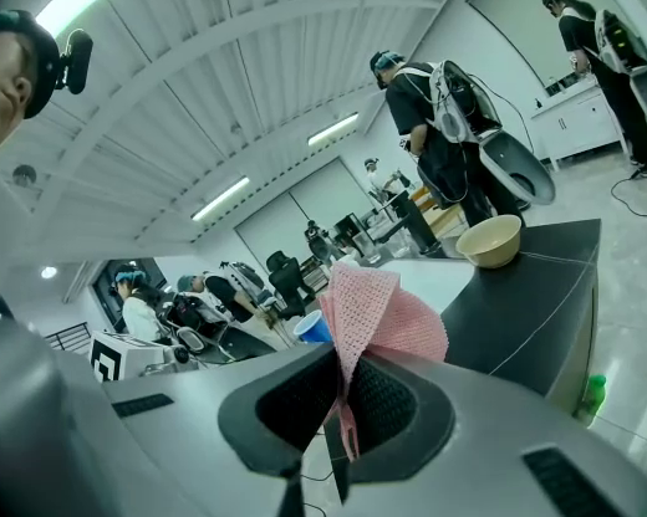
Judging by depth only, is the spot at (237, 136) nearer to the viewer than the spot at (266, 199)?
a: No b: Yes
=> b
From this vantage point, how far off is the spot at (312, 296)?
a: 1.3 m b: 2.6 m
=> b
how far between the spot at (375, 111) and the spot at (444, 252)
a: 3.2 m b: 5.0 m
=> b
Quick one: depth of the spot at (258, 132)?
a: 5.2 m b: 2.6 m c: 10.4 m
=> b
Camera-wise, the spot at (488, 364) or the spot at (375, 111), which is closer?
a: the spot at (375, 111) b: the spot at (488, 364)
=> b
